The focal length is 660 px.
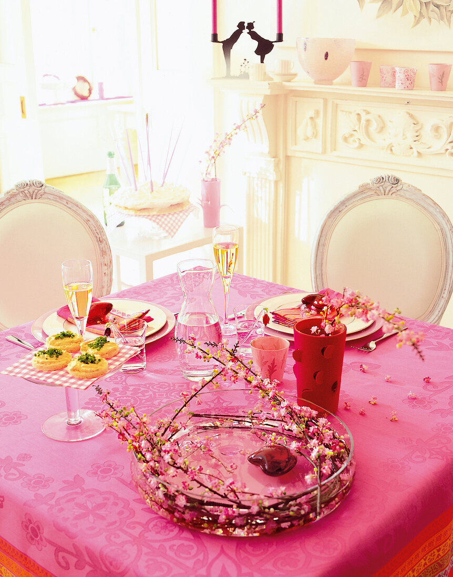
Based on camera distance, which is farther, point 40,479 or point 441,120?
point 441,120

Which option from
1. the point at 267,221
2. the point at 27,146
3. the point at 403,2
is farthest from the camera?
the point at 27,146

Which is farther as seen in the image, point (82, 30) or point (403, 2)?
point (82, 30)

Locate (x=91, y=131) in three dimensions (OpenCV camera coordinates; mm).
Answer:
(-1520, -1767, 7363)

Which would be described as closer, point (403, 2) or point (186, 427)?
point (186, 427)

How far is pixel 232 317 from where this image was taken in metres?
1.50

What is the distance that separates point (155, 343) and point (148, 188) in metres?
1.25

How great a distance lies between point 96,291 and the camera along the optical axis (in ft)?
6.24

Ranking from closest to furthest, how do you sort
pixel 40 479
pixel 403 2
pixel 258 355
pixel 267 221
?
pixel 40 479
pixel 258 355
pixel 403 2
pixel 267 221

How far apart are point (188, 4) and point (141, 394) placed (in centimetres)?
241

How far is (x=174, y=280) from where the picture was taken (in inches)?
70.3

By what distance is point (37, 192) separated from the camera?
6.09ft

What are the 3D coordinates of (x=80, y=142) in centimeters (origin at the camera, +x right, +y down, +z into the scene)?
(-163, -162, 730)

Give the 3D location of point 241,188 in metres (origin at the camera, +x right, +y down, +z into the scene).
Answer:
(0.07, -0.49, 3.19)

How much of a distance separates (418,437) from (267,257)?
7.02 feet

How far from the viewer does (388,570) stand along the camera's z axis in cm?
85

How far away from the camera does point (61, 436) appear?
3.40 ft

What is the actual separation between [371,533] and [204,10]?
2.73 metres

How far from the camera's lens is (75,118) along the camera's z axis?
7164 mm

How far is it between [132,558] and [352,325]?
0.78 metres

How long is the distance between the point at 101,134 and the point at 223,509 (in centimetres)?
708

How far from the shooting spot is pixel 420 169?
2.53m

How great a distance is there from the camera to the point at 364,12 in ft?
8.25
